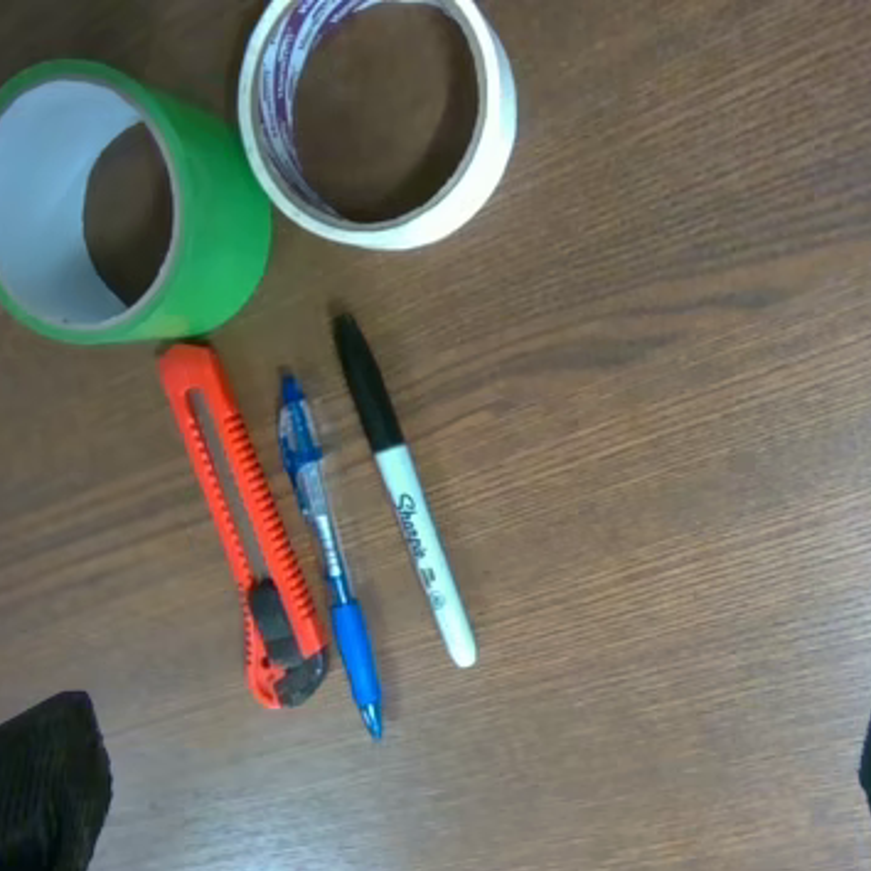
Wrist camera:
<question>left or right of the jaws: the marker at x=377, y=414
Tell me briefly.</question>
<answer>That's left.</answer>
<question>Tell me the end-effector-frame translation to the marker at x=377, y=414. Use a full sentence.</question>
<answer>It's 4 cm left, 4 cm down and 20 cm forward in the gripper's frame.</answer>
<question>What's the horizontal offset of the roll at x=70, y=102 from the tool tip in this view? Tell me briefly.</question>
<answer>14 cm left, roughly.</answer>
